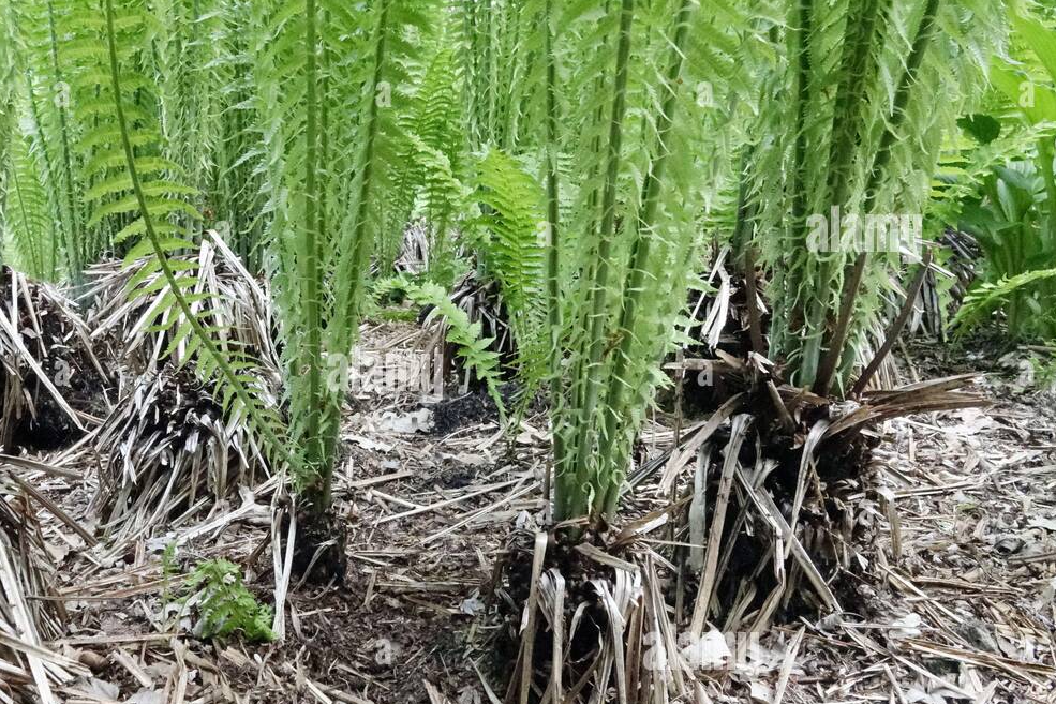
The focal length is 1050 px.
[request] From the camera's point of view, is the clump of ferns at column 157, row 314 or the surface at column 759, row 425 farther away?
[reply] clump of ferns at column 157, row 314
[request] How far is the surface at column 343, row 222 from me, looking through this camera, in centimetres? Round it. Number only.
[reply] 101
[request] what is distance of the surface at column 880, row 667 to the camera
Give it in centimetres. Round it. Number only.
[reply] 102
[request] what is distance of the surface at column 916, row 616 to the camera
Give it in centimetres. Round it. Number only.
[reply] 108
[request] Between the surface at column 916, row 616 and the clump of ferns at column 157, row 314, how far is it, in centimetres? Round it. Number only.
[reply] 99
